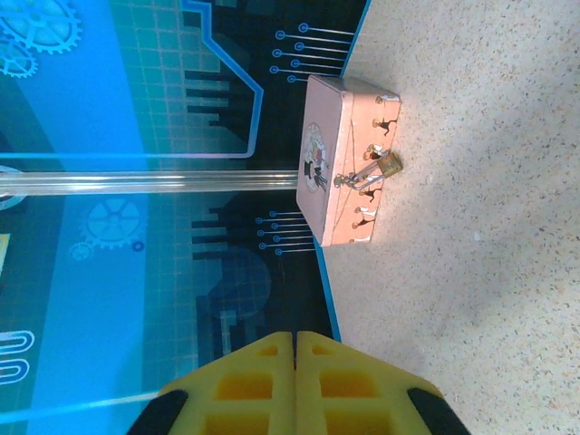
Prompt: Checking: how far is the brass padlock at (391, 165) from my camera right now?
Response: 488 mm.

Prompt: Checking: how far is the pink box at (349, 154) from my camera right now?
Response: 502 mm.

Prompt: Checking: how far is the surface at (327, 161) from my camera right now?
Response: 531 mm.

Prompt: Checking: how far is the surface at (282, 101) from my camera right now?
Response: 772 mm.

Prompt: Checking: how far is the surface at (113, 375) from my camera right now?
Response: 696 mm.

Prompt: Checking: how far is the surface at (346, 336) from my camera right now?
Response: 713 mm.

